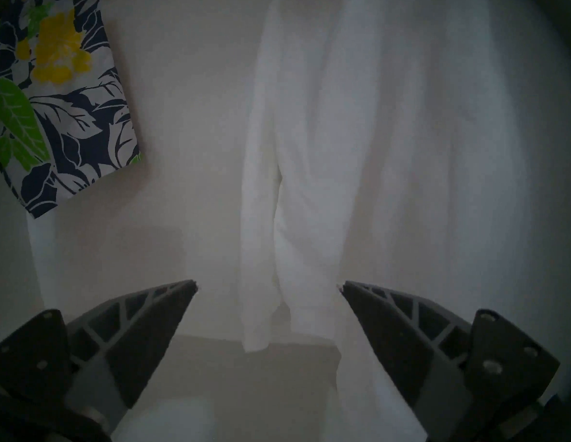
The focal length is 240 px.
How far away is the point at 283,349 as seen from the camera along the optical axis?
0.506 m

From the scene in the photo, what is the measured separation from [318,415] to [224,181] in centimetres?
44.8

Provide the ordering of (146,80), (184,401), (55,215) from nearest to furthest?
1. (184,401)
2. (146,80)
3. (55,215)

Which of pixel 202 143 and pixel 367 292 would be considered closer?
pixel 367 292

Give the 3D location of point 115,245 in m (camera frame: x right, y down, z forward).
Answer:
(-0.392, 0.056, 0.494)

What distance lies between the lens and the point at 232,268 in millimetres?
494

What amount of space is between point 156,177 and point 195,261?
0.195 m

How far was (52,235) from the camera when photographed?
0.497m

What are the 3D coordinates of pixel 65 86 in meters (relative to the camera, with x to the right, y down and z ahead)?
(-0.395, -0.245, 0.321)

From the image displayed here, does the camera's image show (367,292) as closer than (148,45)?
Yes

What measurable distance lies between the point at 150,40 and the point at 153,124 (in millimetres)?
177

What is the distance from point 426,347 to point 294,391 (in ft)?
1.400

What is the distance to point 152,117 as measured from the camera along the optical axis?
0.433 metres

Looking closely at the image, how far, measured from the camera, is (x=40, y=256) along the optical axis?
510mm

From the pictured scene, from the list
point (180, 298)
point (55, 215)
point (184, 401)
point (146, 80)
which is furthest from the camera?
point (55, 215)

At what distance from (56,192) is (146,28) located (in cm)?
37.1

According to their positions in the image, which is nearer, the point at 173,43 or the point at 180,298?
the point at 180,298

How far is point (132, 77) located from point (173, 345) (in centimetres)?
58.9

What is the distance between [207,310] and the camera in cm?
51.7

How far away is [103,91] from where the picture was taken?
366mm

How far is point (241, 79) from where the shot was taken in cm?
41.5

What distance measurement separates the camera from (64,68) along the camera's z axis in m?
0.311

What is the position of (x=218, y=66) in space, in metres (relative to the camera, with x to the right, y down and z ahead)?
(-0.125, -0.294, 0.410)
